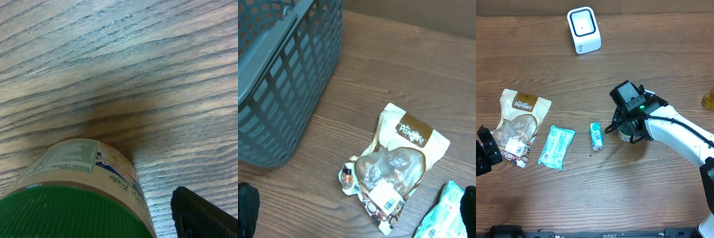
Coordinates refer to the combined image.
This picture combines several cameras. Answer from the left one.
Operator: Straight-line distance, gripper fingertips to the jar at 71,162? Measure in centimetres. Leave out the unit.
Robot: 2.0
